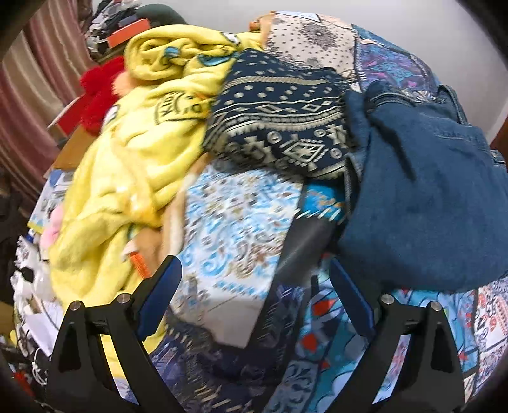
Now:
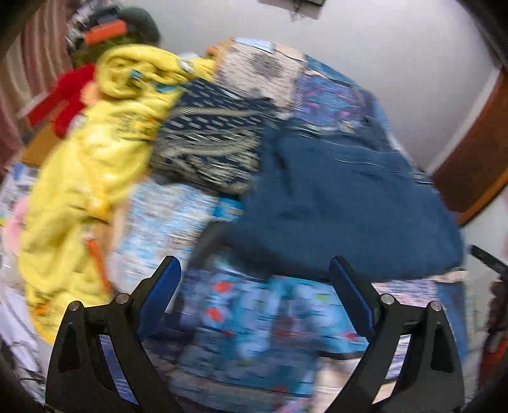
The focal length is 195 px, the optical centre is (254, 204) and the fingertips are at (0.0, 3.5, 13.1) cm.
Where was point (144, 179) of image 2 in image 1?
[202, 167]
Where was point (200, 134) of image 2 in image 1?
[269, 104]
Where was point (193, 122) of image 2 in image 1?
[258, 91]
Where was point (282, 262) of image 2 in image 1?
[414, 274]
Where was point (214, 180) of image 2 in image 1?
[299, 161]
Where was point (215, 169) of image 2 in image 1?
[297, 147]
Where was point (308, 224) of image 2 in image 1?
[431, 217]
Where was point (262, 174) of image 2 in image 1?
[362, 150]
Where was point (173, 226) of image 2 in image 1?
[249, 227]
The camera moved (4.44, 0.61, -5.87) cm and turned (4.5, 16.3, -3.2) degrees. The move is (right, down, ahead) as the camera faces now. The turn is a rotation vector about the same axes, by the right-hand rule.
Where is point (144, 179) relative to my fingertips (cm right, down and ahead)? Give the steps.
In image 1: (202, 167)
Lens distortion: too large to triangulate
Estimated depth ~ 24.4 cm
Right of the camera ~ -15.6 cm
Down from the camera ~ -3.6 cm
From the fingertips = (right, down, depth) - fingertips = (-15.6, -3.6, 24.4) - (0.0, 3.5, 13.1) = (-15.6, -7.1, 11.3) cm
Between the fingers? no
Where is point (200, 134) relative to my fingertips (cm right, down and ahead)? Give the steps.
In image 1: (269, 104)
Lens distortion: too large to triangulate
Estimated depth ~ 25.9 cm
Right of the camera ~ -7.8 cm
Down from the camera ~ -9.9 cm
From the fingertips = (right, down, depth) - fingertips = (-7.8, -9.9, 25.9) - (0.0, 3.5, 13.1) = (-7.8, -13.4, 12.8) cm
Between the fingers? no
